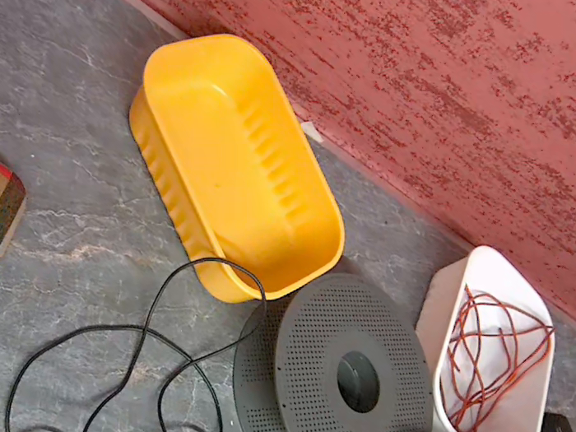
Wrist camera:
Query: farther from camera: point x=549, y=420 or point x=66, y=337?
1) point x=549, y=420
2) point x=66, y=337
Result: 1
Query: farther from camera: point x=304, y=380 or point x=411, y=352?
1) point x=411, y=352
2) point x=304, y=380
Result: 1
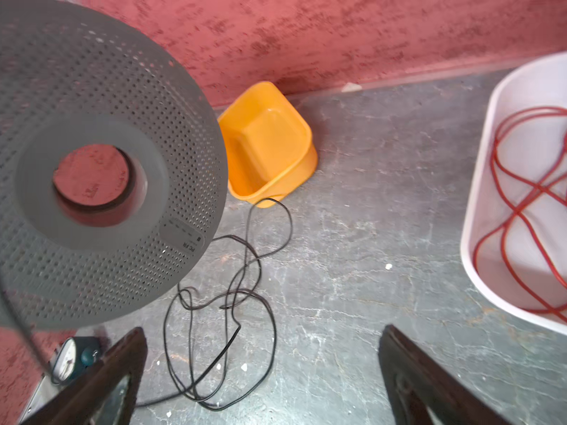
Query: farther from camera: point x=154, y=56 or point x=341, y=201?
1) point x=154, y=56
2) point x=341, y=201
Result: 2
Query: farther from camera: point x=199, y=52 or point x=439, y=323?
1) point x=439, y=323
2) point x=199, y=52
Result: 2
